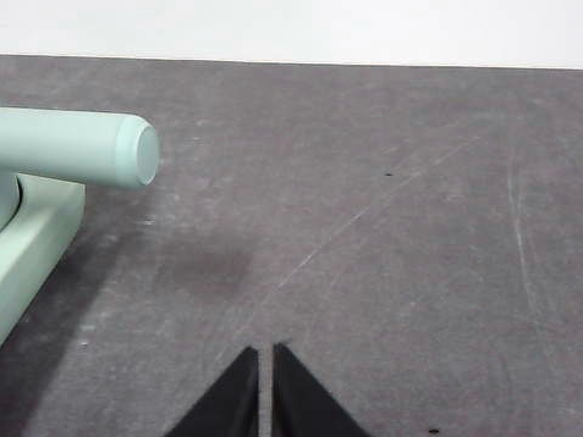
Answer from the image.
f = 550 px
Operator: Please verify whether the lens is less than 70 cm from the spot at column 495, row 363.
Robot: yes
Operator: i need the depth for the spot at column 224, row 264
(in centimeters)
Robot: The depth is 34.3 cm.
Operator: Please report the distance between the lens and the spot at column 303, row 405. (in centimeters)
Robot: Roughly 9.2 cm from the viewpoint.
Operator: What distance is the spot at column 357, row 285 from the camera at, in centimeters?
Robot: I'd say 33.1 cm.
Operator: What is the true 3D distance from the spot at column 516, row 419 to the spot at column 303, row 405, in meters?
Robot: approx 0.199 m
